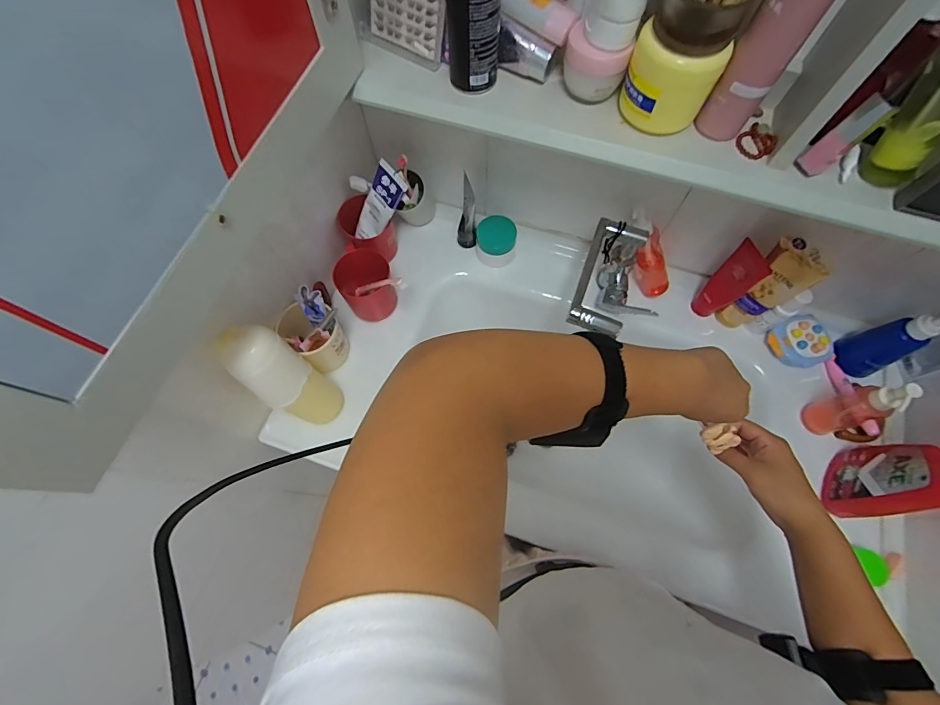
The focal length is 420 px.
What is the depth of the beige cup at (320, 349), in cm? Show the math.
Edge pixels: (285, 309), (345, 362)
Real size ~ 12.4 cm
Size in pixels = sqrt((345 - 285)**2 + (362 - 309)**2) = 80 px
Distance = focal length * real size / size in pixels = 420 * 12.4 / 80 = 65.1 cm
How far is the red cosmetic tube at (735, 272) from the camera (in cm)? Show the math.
Edge pixels: (758, 248), (698, 315)
Real size ~ 13.8 cm
Size in pixels = sqrt((758 - 698)**2 + (315 - 248)**2) = 90 px
Distance = focal length * real size / size in pixels = 420 * 13.8 / 90 = 64.4 cm
